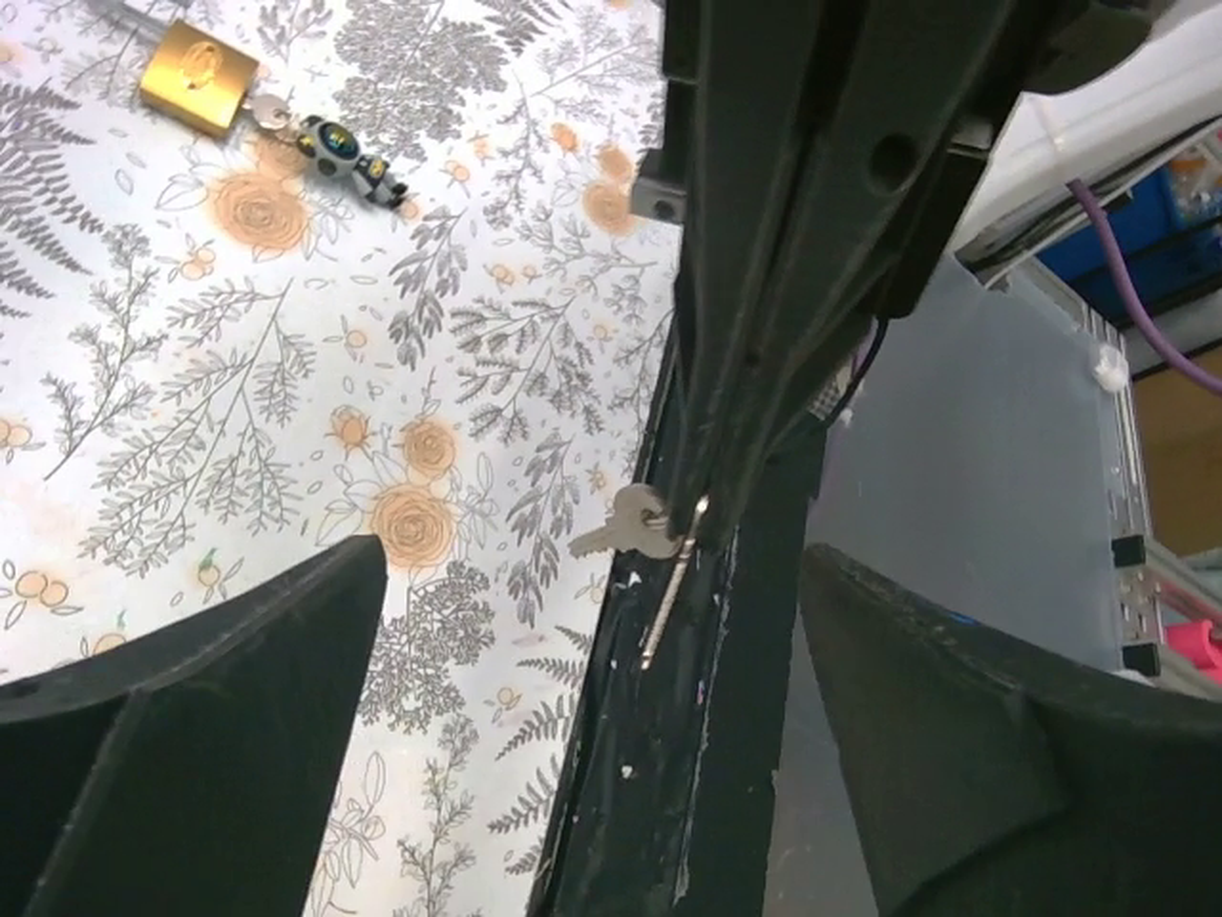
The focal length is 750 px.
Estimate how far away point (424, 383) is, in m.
0.382
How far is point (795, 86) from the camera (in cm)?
12.8
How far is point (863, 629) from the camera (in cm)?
11.3
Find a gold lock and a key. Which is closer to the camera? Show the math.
Gold lock: at (197, 77), depth ≈ 35.3 cm
Key: at (634, 526), depth ≈ 17.7 cm
Compare the depths: 17.7 < 35.3
Closer: key
